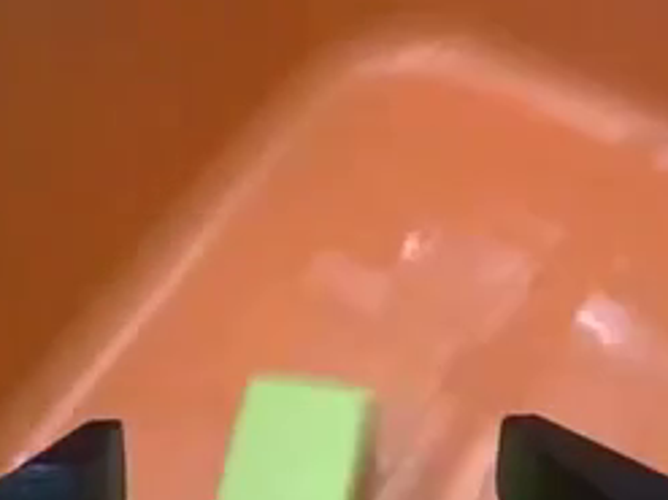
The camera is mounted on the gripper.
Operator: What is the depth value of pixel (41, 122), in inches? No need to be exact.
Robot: Close to 8 inches.
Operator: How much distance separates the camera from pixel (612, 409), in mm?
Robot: 226 millimetres or so.
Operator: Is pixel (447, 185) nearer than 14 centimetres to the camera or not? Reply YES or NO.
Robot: NO.
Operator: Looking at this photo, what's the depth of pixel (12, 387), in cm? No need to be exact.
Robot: Estimated at 23 centimetres.
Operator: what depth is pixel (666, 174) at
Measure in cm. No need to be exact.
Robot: 26 centimetres from the camera.
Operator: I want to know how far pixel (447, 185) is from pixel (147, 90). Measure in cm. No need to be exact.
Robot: My estimate is 9 centimetres.
